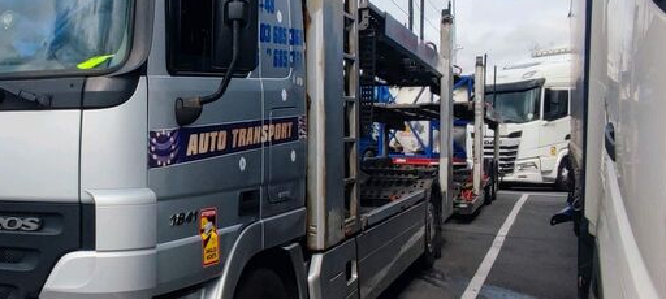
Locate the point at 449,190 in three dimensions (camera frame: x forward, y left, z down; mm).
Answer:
(10404, -1361, 512)

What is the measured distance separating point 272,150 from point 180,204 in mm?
968

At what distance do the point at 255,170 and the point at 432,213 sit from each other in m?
5.32

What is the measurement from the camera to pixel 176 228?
117 inches

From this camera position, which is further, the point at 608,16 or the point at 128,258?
the point at 608,16

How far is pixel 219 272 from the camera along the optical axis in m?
3.29

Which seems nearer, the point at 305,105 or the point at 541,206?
the point at 305,105

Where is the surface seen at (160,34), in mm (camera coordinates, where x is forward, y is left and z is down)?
(2902, 646, -431)

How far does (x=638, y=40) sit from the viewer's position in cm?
215

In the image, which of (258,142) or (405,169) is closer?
(258,142)

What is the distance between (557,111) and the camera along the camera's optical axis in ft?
56.8

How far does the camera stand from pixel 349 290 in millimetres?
5083

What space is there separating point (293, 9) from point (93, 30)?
171cm

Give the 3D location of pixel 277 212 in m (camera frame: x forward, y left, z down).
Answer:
(3.96, 0.29, 0.31)

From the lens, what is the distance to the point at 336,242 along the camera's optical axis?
472cm

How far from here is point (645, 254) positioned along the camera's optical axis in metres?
1.95

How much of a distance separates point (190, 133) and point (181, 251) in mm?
468

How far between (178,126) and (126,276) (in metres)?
0.63

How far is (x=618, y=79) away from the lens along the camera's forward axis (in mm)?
2674

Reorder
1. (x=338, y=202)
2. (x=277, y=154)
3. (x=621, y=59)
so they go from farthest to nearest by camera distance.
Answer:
(x=338, y=202) → (x=277, y=154) → (x=621, y=59)

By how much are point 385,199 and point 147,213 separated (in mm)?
4643

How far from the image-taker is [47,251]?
2.64 m

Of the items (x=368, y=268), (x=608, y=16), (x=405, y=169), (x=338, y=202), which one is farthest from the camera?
(x=405, y=169)
